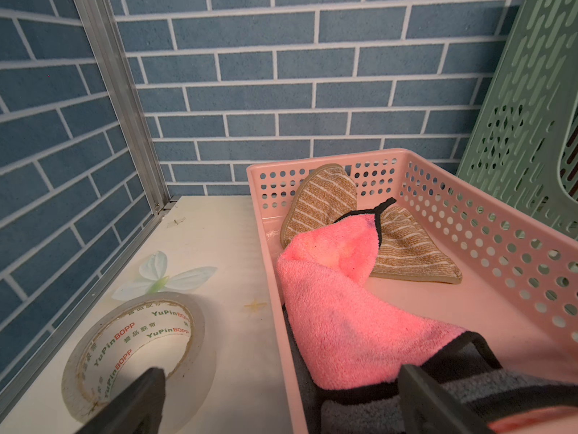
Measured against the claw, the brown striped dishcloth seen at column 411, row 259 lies right.
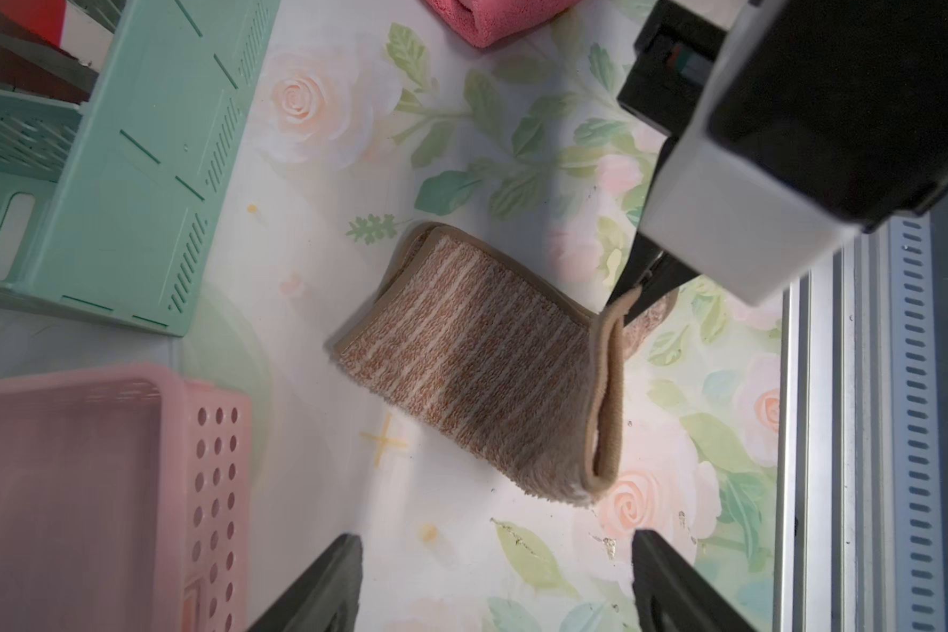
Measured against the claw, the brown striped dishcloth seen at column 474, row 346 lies left.
